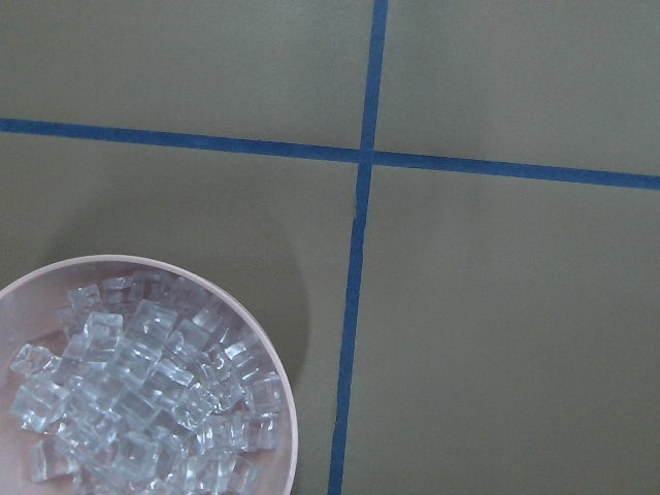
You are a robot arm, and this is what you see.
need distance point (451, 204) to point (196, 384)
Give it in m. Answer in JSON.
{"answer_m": 0.216}

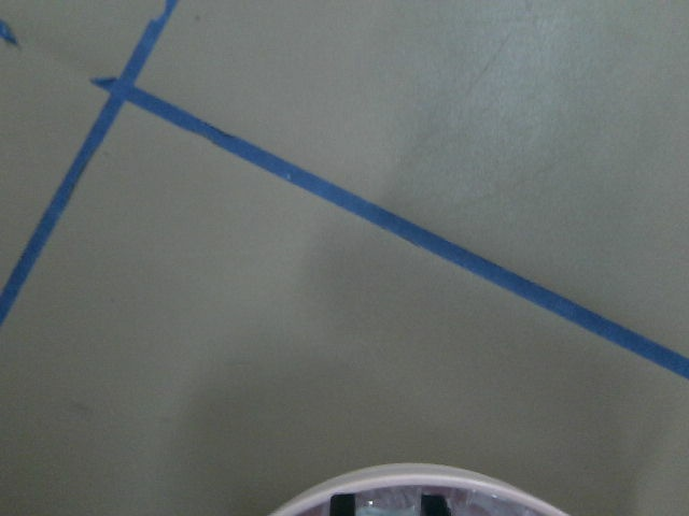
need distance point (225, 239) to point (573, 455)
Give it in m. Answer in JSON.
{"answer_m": 0.223}

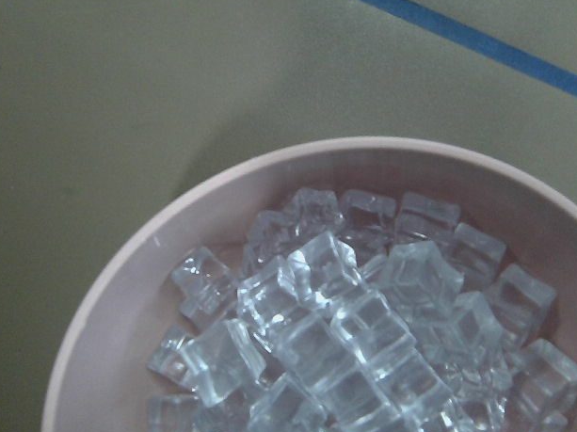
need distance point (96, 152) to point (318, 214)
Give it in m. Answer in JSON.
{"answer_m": 0.126}

